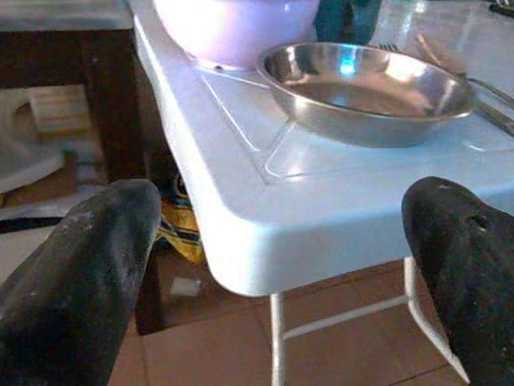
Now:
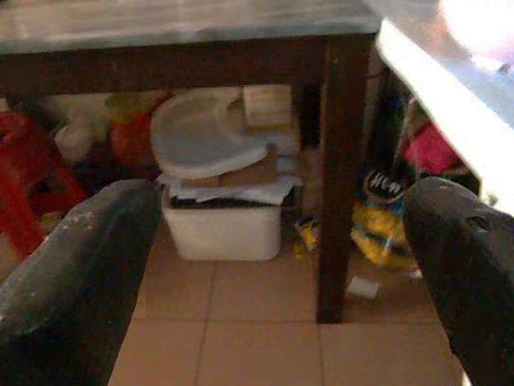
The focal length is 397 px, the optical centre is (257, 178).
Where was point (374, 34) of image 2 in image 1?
[128, 31]
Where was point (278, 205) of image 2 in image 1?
hidden
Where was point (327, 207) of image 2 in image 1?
hidden
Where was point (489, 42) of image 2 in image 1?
[199, 41]
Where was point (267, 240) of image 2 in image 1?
hidden
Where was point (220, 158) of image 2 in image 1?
[2, 173]
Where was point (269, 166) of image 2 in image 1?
[67, 177]
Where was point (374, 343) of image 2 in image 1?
[198, 341]
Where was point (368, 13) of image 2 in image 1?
[125, 8]
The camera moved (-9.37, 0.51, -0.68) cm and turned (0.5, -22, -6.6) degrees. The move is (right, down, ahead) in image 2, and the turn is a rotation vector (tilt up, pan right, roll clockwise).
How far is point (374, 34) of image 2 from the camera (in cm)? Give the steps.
Match in image 1: (128, 31)
Lens distortion: small
With the camera's turn undone = (128, 31) rotated by (-0.5, 22, 6.6) degrees = (301, 36)
Disparity in x = 301 - 374 = -73 px
Pixels from centre = 301 - 257 = 44 px
Depth = (focal length * move right - pixels from centre * move ahead) / disparity = (397 * (-9.37) - 44 * (-0.68)) / (-73) = (-3719.89 - (-29.92)) / (-73) = -3689.97 / (-73) = 50.5 cm
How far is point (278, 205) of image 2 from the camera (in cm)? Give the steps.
Match in image 1: hidden, so can't triangulate
Depth ~ 94.0 cm
